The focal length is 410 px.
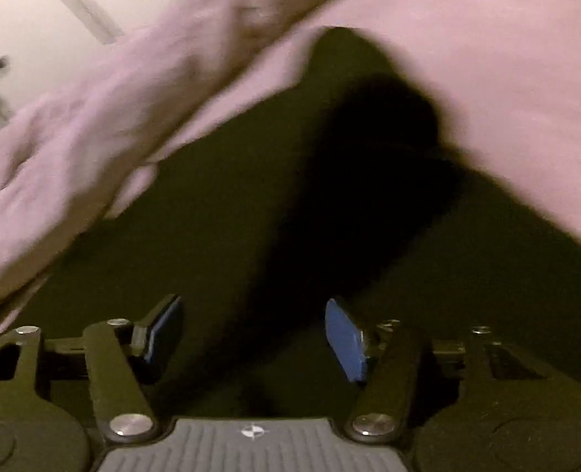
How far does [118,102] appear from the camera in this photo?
484 mm

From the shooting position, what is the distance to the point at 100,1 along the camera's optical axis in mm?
1625

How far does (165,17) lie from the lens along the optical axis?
0.497 m

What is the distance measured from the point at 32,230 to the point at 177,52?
1.044 ft

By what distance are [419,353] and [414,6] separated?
1.171 feet

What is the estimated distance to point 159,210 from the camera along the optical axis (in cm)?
36.3

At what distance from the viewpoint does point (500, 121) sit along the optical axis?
202 mm

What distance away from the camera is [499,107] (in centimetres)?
20.7

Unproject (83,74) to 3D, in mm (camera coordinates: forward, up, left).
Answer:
(826, 377, 482)

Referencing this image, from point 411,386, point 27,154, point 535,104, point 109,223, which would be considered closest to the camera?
point 411,386

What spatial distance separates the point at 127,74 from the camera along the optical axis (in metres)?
0.488

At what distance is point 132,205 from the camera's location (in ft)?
1.393

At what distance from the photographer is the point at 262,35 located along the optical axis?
0.496 metres

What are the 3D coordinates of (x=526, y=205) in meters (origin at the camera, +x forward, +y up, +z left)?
(0.163, 0.012, -0.106)

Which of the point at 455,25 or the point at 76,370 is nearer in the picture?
the point at 76,370

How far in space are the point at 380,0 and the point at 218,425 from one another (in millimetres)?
445

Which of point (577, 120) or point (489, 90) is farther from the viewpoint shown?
point (489, 90)

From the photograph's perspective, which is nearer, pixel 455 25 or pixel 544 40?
pixel 544 40

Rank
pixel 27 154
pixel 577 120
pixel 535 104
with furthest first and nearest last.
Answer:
pixel 27 154 → pixel 535 104 → pixel 577 120

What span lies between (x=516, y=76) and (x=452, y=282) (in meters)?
0.156

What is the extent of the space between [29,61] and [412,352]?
7.620 ft

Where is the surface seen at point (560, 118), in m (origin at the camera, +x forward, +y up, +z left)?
(0.175, 0.057, -0.142)

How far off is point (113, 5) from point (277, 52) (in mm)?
1700
